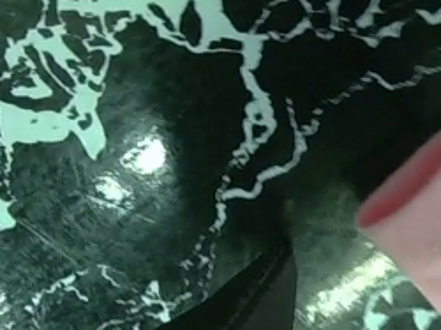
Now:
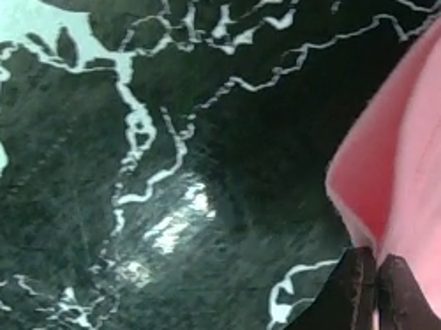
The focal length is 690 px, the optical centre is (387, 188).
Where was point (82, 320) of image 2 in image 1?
[163, 315]
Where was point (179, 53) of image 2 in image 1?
[316, 41]
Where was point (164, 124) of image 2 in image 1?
[287, 117]
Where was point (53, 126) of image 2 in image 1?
[163, 109]
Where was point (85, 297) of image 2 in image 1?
[170, 292]
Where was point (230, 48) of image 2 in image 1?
[373, 40]
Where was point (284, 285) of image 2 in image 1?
[384, 294]
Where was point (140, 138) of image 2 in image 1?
[257, 130]
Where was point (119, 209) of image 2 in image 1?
[221, 203]
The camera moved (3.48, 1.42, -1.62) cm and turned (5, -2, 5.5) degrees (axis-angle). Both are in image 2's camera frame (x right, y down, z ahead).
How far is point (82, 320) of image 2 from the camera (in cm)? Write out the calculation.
Match in image 1: (163, 315)
Lens distortion: small
Without the rotation = (163, 315) rotated by (-5, 2, -5.5) degrees = (201, 397)
Disparity in x = 201 - 82 = 119 px
Pixels from centre = 201 - 387 = -186 px
Depth = (focal length · move right - pixels from centre · move ahead) / disparity = (690 · 3.48 - (-186) · (-1.62)) / 119 = (2401.2 - 301.32) / 119 = 2099.88 / 119 = 17.6 cm
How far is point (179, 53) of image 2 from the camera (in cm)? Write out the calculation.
Match in image 1: (316, 41)
Lens distortion: small
Without the rotation = (316, 41) rotated by (-5, 2, -5.5) degrees = (330, 109)
Disparity in x = 330 - 179 = 151 px
Pixels from centre = 330 - 387 = -57 px
Depth = (focal length · move right - pixels from centre · move ahead) / disparity = (690 · 3.48 - (-57) · (-1.62)) / 151 = (2401.2 - 92.34) / 151 = 2308.86 / 151 = 15.3 cm
